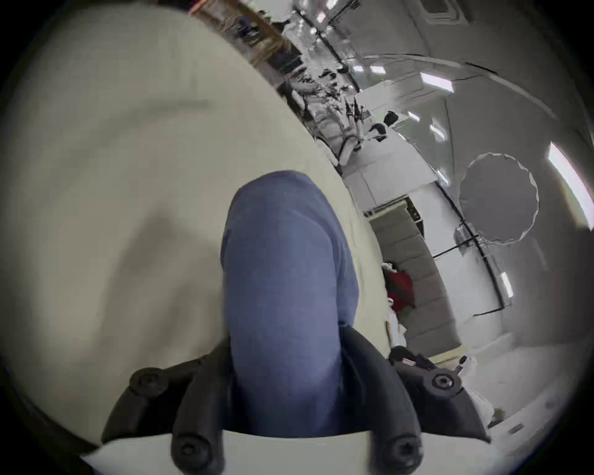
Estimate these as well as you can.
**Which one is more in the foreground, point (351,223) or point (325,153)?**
point (351,223)

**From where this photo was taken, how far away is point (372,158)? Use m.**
3.09 meters

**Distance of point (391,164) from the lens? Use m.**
2.78 meters

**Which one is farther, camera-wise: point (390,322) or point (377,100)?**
point (377,100)

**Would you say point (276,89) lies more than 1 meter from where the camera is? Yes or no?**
yes

